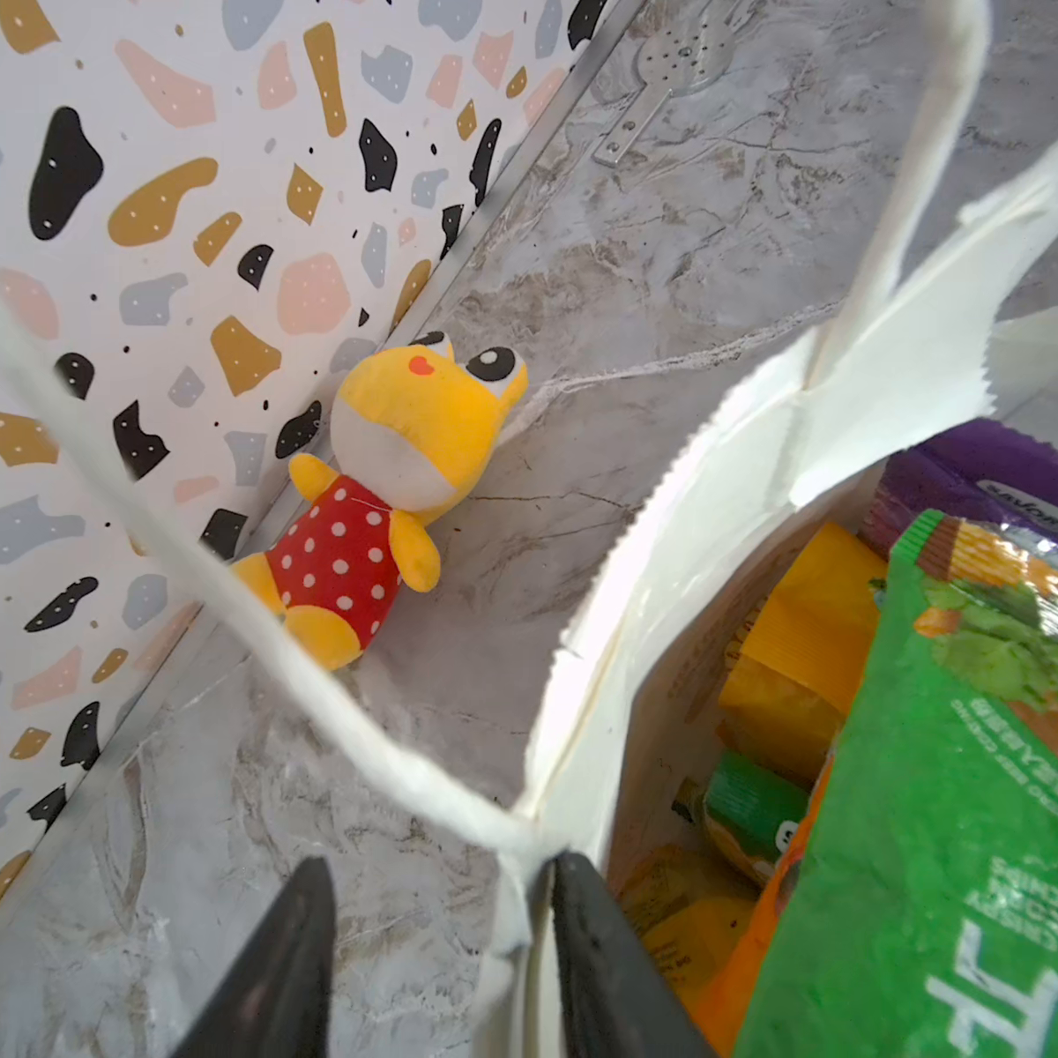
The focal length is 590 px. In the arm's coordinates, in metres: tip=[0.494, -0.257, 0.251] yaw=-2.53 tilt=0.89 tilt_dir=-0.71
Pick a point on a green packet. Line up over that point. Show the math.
Green packet: pixel (1031, 825)
Where the gripper would land: (574, 842)
Gap right in the image ≈ 0.098 m
Gap up in the image ≈ 0.009 m
Image right, in the arm's axes = (cos(yaw), sin(yaw)) = (cos(-2.53), sin(-2.53)) = (-0.819, -0.574)
Image up, in the arm's axes = (-sin(yaw), cos(yaw)) = (0.574, -0.819)
Move = gap right · image right + gap up · image up = 0.098 · (-0.819, -0.574) + 0.009 · (0.574, -0.819) = (-0.075, -0.064) m
Goal = tip + move = (0.494, -0.257) + (-0.075, -0.064) = (0.419, -0.321) m
Length of the move = √((-0.075)² + (-0.064)²) = 0.099 m
Lined up already (within 0.02 m)? 0.099 ≥ 0.02, so no
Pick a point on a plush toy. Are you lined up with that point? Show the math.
Plush toy: pixel (398, 486)
Where the gripper would land: (574, 842)
Gap right in the image ≈ -0.074 m
Gap up in the image ≈ 0.167 m
Image right, in the arm's axes = (cos(yaw), sin(yaw)) = (cos(-2.53), sin(-2.53)) = (-0.819, -0.574)
Image up, in the arm's axes = (-sin(yaw), cos(yaw)) = (0.574, -0.819)
Move = gap right · image right + gap up · image up = -0.074 · (-0.819, -0.574) + 0.167 · (0.574, -0.819) = (0.156, -0.094) m
Goal = tip + move = (0.494, -0.257) + (0.156, -0.094) = (0.650, -0.351) m
Length of the move = √(0.156² + (-0.094)²) = 0.182 m
Lined up (within 0.02 m)? 0.182 ≥ 0.02, so no
